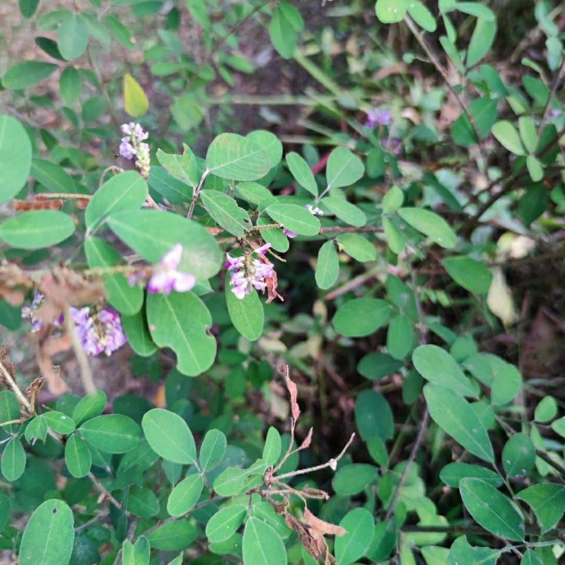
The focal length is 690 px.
**How far from the camera would you say the purple flower at 98,330 is?
[A] 8.1 inches
[B] 4.8 inches**
A

**What's the depth to the thin twig at 444,76?
[A] 6.1 inches
[B] 12.2 inches
[C] 1.6 inches
[D] 3.1 inches**
B

**What is the Euclidean distance between the purple flower at 98,330 and the thin twig at 444,76?
[A] 7.7 inches
[B] 5.1 inches**
A

**Given the curled dry leaf at 66,292 and the small green leaflet at 491,509, return the one farther from the camera.
[A] the small green leaflet
[B] the curled dry leaf**
A

**How wide is the curled dry leaf at 66,292 where the fingers would close on it? Measure in inches.**
0.4 inches

**Width across the purple flower at 98,330, please. Measure in inches.**
0.7 inches

**What size is the small green leaflet at 491,509 along its longest edge?
[A] 0.3 inches
[B] 0.1 inches
[C] 1.2 inches
[D] 0.5 inches**
C

